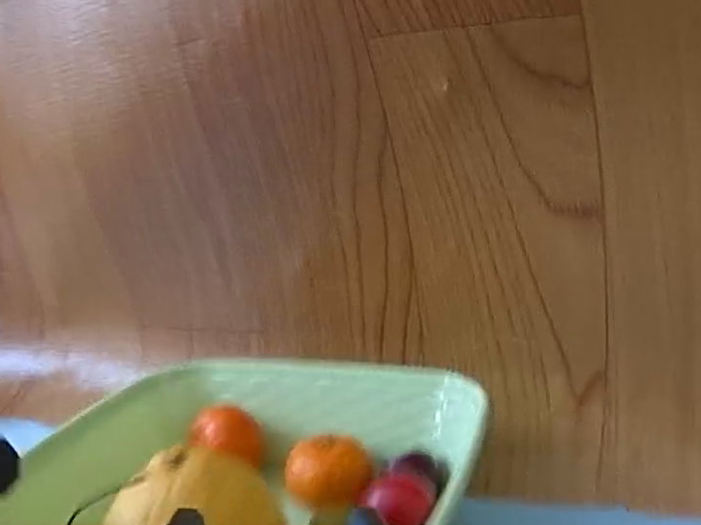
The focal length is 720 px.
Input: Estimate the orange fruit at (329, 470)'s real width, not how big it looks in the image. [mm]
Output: 36 millimetres
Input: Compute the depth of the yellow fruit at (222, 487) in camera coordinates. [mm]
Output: 225 millimetres
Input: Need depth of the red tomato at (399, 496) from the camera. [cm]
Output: 25.3 centimetres
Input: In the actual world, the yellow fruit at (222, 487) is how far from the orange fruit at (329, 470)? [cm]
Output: 6.9 centimetres
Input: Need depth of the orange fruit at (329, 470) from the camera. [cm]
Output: 28.2 centimetres
